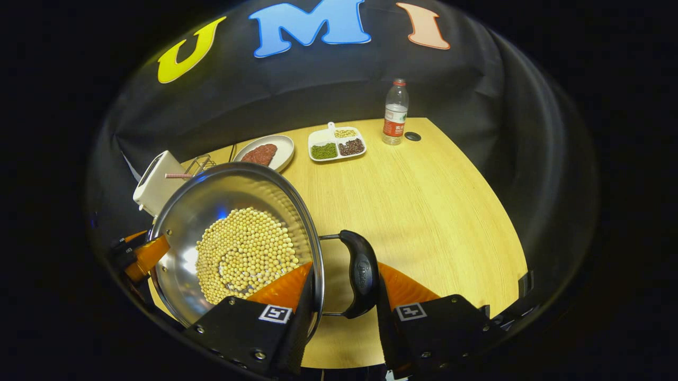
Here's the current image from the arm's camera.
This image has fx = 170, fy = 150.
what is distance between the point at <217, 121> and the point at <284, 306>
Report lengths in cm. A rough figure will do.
about 63 centimetres
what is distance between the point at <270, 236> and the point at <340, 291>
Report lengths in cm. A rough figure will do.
about 14 centimetres
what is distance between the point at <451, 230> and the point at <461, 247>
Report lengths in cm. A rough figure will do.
about 4 centimetres
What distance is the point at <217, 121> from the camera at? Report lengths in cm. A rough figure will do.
about 42 centimetres
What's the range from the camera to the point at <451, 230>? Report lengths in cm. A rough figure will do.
about 27 centimetres
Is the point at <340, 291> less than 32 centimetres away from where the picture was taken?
yes
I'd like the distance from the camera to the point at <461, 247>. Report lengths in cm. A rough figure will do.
about 24 centimetres
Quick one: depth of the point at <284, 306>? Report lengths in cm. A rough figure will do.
about 7 centimetres
